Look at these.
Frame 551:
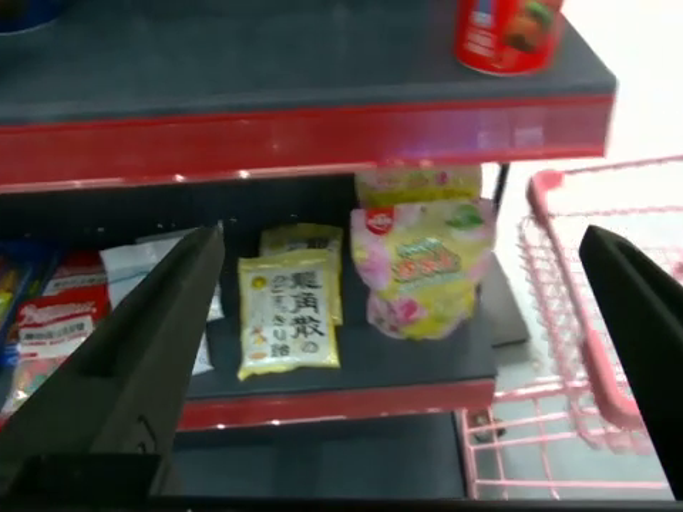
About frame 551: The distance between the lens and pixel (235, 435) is 984 millimeters.
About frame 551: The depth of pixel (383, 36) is 342 millimeters.
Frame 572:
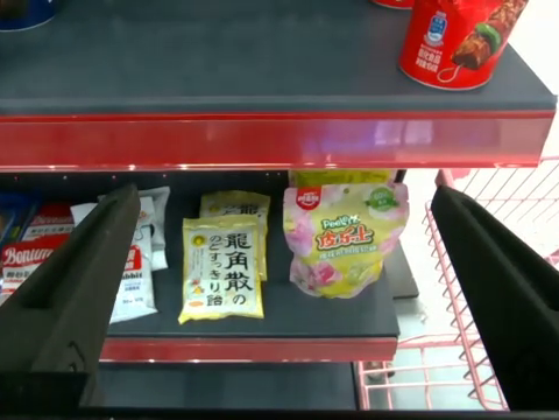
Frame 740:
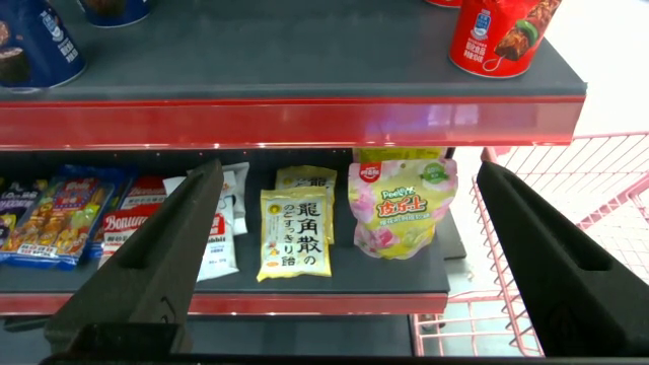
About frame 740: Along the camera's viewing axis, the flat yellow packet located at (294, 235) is 652 millimeters out.
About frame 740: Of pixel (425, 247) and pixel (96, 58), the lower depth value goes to pixel (96, 58).
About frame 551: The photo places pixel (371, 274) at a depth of 577 millimeters.
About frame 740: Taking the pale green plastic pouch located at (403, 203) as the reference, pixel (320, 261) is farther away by 97 millimeters.
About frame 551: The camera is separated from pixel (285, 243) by 759 millimeters.
